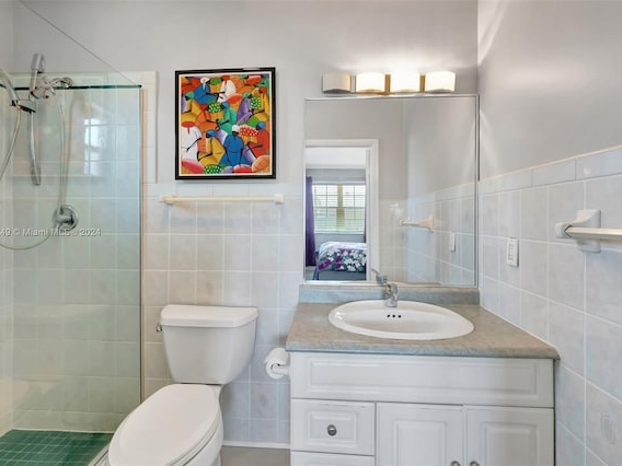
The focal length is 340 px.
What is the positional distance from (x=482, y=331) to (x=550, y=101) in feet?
2.72

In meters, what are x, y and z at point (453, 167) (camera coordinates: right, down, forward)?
(0.71, -0.33, 1.71)

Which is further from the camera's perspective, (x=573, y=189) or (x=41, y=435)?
(x=41, y=435)

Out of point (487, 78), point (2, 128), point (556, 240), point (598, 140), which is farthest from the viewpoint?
point (487, 78)

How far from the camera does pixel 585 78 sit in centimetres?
98

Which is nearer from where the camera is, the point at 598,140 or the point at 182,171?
the point at 598,140

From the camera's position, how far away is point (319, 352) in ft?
3.86

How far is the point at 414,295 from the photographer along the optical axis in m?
1.72

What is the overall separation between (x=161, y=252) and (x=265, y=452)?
1.18 metres

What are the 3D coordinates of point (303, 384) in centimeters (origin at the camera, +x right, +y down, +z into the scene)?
(-2, 52, 118)

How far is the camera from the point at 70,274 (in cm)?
161

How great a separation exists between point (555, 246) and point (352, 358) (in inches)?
29.5

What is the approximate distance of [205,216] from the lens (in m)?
1.82

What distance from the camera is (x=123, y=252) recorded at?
1.79 m

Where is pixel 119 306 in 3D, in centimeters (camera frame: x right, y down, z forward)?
(-100, 39, 179)

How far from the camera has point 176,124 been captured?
180 centimetres

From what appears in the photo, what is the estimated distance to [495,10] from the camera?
1523 millimetres

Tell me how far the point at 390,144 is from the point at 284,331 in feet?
3.66

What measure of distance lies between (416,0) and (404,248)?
1.26 metres

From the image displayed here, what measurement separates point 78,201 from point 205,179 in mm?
586

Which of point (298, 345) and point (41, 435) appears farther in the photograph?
point (41, 435)

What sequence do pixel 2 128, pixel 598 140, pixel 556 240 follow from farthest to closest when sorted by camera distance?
pixel 2 128
pixel 556 240
pixel 598 140

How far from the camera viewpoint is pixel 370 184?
1.76 metres
